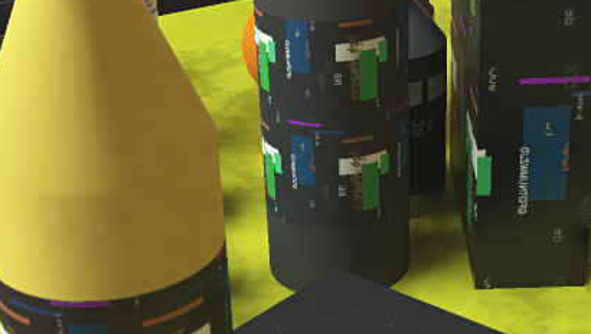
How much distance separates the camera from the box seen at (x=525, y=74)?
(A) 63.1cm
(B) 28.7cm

A

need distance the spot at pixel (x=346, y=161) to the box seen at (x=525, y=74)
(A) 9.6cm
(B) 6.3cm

A

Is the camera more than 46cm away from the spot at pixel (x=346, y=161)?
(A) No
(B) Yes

B

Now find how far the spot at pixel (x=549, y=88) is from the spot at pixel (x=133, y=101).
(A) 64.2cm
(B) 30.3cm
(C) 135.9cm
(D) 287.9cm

B

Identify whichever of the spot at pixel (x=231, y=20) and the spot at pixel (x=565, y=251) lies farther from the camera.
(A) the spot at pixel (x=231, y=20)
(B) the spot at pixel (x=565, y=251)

A

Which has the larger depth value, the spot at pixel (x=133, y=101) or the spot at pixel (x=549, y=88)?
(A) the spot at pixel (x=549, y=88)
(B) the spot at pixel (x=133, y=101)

A

